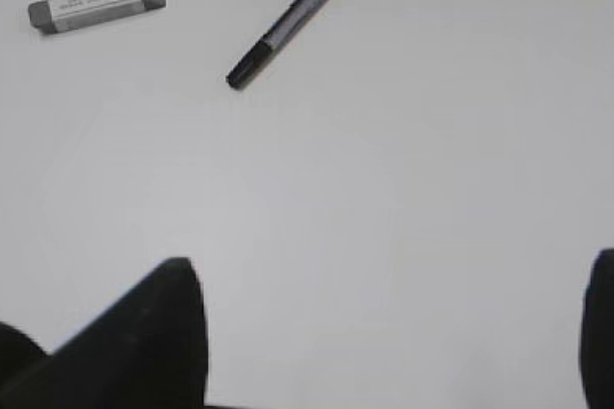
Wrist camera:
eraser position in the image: x=94, y=5
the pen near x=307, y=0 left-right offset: Left: 4.2 centimeters
